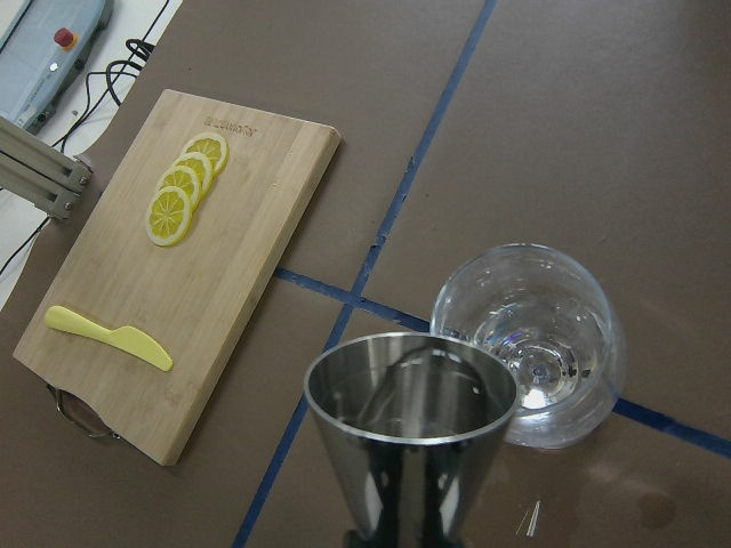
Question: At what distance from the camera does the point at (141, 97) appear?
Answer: 0.628 m

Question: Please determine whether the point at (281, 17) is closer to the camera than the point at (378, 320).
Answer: No

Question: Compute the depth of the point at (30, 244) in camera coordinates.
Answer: 0.781 m

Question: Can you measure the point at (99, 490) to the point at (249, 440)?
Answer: 0.156 m

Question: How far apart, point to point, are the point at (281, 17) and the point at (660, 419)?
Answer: 0.532 m

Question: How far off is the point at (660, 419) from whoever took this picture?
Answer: 0.333 m

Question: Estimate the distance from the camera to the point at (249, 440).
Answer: 0.432 m

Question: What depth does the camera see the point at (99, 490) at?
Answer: 0.469 m

